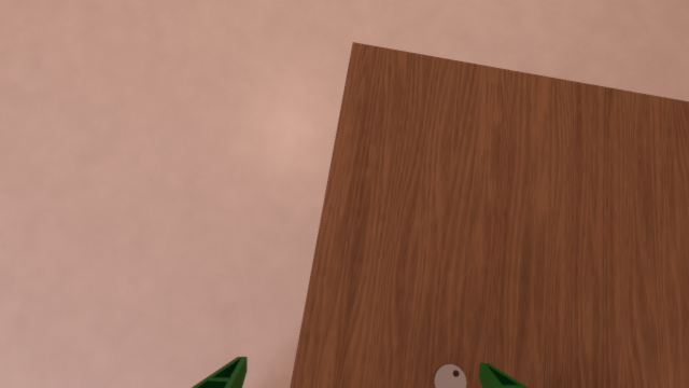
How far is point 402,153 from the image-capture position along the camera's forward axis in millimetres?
303

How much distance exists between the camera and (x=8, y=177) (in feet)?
3.460

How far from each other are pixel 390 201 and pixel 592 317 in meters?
0.156

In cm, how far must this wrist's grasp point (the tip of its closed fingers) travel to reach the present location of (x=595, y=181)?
25.0

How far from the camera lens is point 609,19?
1280mm

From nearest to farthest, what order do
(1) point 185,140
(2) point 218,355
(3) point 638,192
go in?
1. (3) point 638,192
2. (2) point 218,355
3. (1) point 185,140

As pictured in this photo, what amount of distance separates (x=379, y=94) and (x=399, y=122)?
27 mm

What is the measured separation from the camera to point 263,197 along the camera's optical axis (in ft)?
3.536

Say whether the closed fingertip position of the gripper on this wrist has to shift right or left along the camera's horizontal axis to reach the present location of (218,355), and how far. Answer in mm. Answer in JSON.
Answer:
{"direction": "left", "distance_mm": 302}

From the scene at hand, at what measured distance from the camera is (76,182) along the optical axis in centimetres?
106.1

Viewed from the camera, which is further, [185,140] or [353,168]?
[185,140]

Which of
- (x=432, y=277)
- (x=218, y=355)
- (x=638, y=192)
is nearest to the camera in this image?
(x=432, y=277)

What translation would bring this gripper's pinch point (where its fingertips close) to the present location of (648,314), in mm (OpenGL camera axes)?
(200, -22, -139)

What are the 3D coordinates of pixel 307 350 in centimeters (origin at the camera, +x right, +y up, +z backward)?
(-2.4, -9.9, -26.6)

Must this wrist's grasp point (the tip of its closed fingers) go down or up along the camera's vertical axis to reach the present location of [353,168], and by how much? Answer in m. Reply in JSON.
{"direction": "up", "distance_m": 0.078}

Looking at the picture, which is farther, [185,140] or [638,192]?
[185,140]

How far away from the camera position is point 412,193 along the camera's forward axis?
11.66 inches

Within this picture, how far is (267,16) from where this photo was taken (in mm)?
1215

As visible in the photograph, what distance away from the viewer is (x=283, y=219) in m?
1.066

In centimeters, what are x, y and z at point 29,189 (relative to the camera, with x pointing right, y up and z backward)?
(-79.0, 1.2, -105.0)

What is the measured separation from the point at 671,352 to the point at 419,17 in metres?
1.152

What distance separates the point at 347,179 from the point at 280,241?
784 millimetres

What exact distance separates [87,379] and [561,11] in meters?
1.616

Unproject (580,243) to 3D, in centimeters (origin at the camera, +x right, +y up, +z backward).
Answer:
(16.6, -3.4, -29.4)

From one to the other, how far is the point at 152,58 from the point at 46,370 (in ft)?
2.671

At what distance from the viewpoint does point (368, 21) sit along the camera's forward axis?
123.1 cm

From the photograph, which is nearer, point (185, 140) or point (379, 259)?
point (379, 259)
